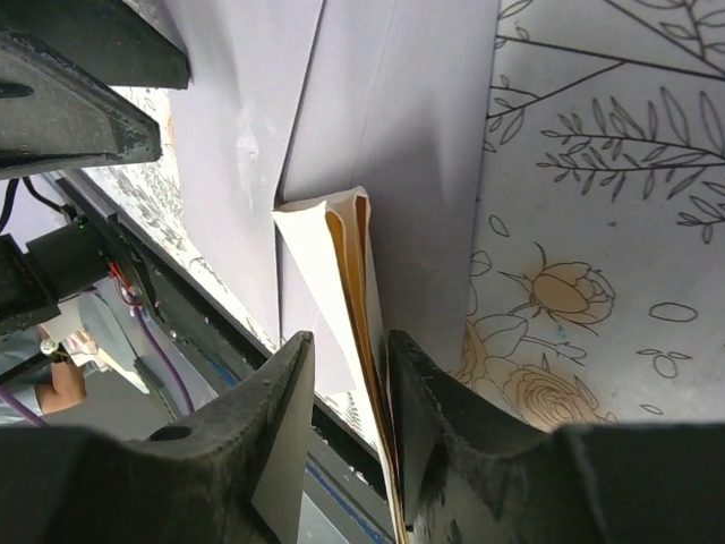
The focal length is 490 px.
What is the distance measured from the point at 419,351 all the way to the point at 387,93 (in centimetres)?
6.4

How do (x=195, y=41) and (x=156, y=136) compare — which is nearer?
(x=156, y=136)

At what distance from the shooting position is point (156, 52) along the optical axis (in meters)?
0.181

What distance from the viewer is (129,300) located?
516mm

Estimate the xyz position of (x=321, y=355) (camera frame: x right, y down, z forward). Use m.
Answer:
(-0.020, 0.040, 0.233)

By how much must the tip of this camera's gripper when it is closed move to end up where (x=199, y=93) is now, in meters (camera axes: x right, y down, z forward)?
(-0.061, -0.091, 0.044)

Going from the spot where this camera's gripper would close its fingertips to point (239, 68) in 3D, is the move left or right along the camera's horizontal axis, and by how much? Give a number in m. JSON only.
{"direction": "left", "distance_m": 0.038}

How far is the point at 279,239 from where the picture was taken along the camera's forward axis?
0.205 metres

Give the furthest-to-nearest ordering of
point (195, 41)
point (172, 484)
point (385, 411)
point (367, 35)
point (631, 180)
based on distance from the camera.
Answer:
point (195, 41) > point (385, 411) > point (367, 35) > point (631, 180) > point (172, 484)

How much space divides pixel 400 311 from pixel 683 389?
0.084 meters

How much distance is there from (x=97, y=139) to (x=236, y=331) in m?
0.226

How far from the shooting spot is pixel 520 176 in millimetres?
105

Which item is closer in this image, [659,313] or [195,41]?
[659,313]

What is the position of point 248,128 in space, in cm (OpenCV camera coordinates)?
(-4.2, -5.2, 17.9)

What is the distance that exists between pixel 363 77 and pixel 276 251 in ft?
0.337

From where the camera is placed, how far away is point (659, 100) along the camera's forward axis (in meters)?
0.079

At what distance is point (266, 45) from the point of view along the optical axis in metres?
0.146

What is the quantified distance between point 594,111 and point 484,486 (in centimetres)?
6.9

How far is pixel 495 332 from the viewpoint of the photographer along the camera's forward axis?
0.443ft

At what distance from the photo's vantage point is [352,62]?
4.90 inches

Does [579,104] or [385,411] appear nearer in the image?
[579,104]

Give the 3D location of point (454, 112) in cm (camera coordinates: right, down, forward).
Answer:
(2.0, -3.5, 10.9)

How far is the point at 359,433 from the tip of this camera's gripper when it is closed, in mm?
118

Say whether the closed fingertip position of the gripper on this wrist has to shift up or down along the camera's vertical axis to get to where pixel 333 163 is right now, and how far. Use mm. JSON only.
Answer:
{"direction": "up", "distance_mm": 53}

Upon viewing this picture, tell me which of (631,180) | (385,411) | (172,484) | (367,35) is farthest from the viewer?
(385,411)

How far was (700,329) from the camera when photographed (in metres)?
0.092

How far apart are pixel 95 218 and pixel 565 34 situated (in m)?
0.487
